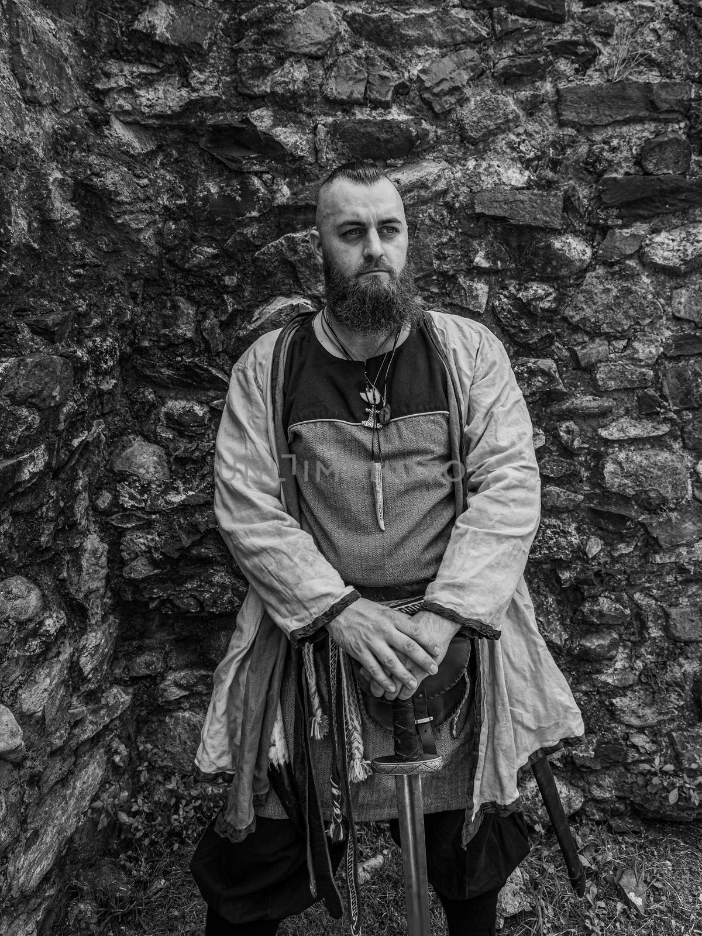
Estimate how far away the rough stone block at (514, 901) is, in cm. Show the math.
Edges: (519, 866), (497, 928)
Real span: about 21.1 cm
Apparent span = sqrt((519 - 497)^2 + (928 - 866)^2) = 66 px
Focal length: about 720 px
Distance = focal length * real span / apparent span = 720 * 21.1 / 66 = 230.2 cm
